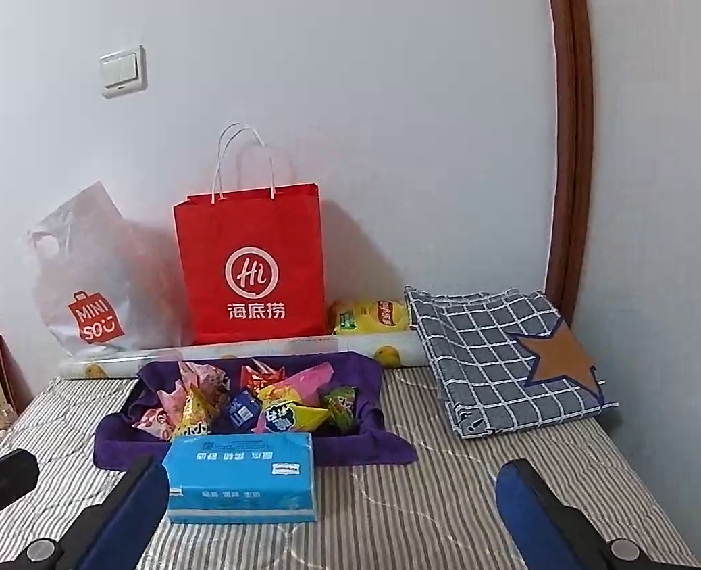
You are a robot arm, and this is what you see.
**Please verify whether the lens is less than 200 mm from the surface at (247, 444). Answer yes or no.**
no

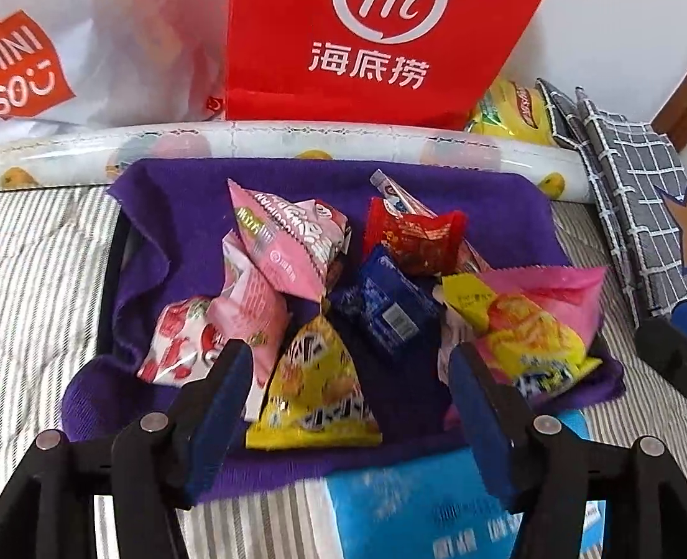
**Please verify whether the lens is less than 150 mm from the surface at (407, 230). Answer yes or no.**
no

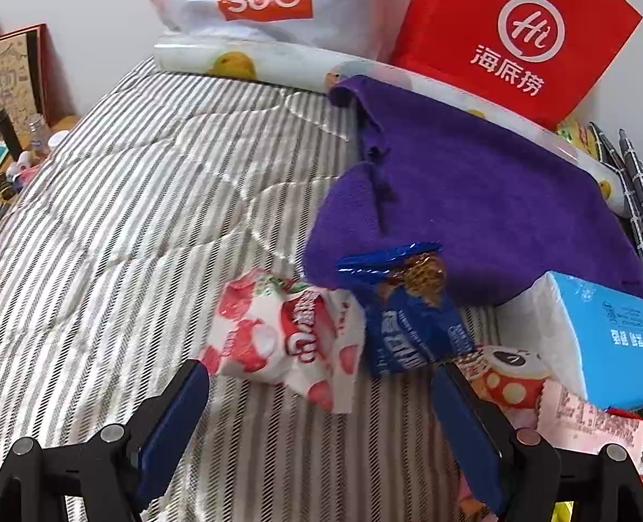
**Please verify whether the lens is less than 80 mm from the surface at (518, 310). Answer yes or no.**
no

